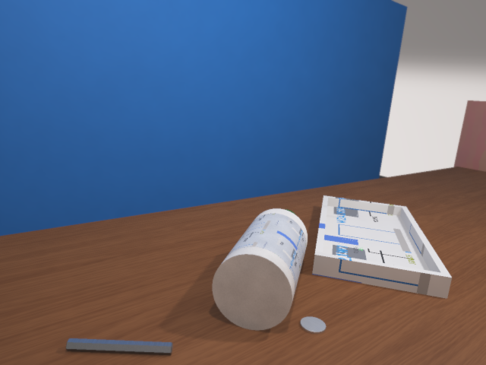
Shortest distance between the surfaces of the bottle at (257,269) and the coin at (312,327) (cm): 1.7
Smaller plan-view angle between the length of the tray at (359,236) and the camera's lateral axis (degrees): 76
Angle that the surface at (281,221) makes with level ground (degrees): 12
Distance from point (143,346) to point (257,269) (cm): 9.4
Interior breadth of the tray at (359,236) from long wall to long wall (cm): 11.4
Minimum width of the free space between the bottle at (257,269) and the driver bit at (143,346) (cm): 4.7
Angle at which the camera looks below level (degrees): 13
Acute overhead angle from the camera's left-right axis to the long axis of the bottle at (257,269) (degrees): 75
